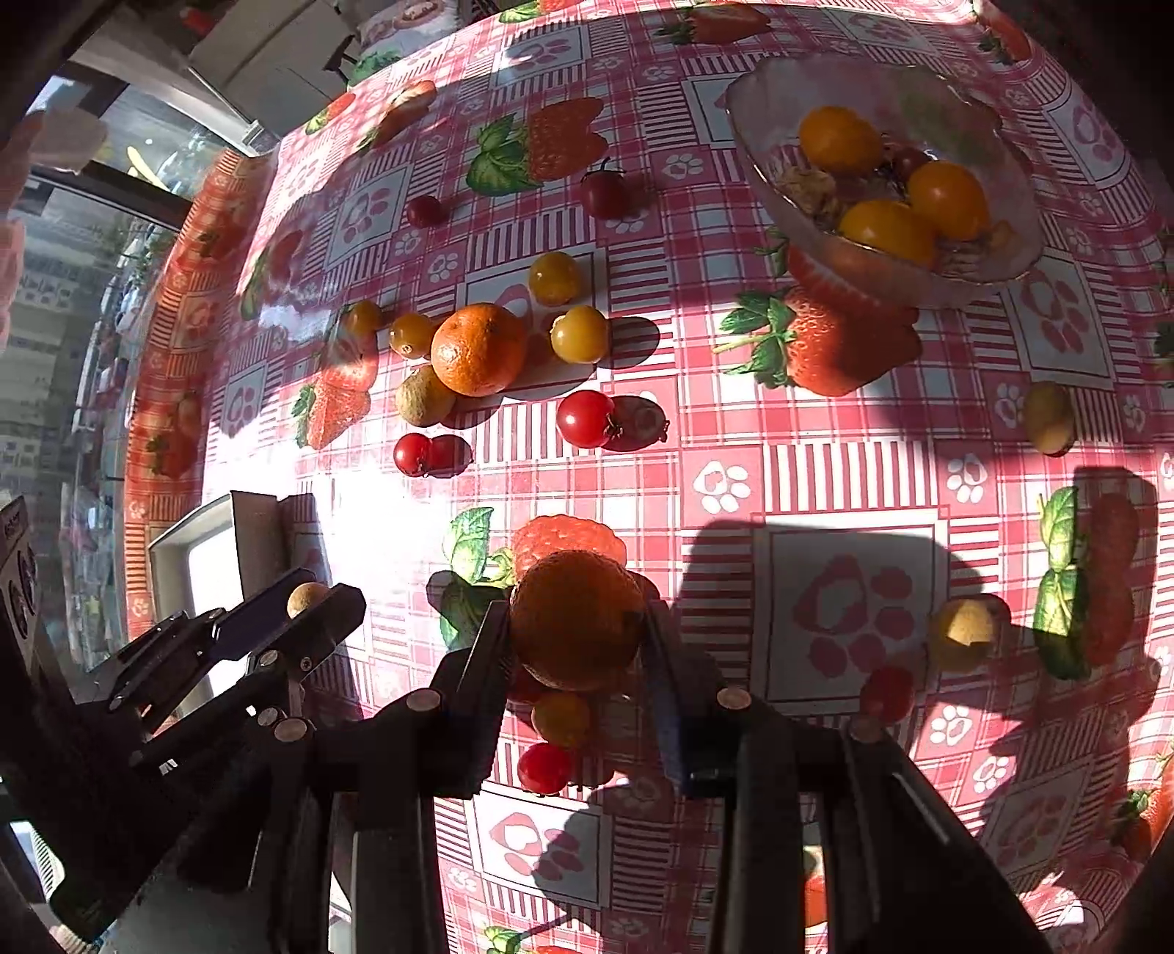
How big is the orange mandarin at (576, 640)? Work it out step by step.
Actual span ≈ 3.6 cm
Endpoints: (575, 693), (580, 550)
Span in pixels = √((580 − 575)² + (693 − 550)²) = 143 px
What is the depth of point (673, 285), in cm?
16.4
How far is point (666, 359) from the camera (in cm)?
16.4
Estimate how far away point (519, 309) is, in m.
0.19
